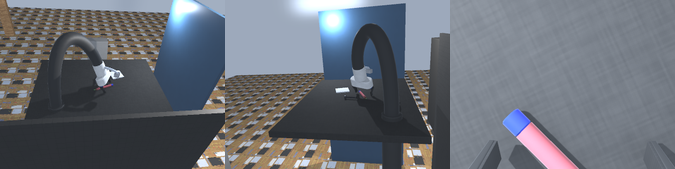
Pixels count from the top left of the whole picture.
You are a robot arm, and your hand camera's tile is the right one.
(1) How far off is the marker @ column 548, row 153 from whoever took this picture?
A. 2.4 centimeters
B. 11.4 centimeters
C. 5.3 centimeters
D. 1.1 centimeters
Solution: B
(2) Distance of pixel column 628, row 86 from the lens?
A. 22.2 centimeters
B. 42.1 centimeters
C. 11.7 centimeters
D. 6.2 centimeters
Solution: C
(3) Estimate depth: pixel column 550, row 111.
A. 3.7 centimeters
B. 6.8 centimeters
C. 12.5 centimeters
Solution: C
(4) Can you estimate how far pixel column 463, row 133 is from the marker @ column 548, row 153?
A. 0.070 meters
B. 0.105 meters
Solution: A
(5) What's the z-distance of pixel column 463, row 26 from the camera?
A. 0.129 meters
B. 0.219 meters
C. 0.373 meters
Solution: A
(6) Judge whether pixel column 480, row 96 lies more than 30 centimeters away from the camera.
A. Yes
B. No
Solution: B
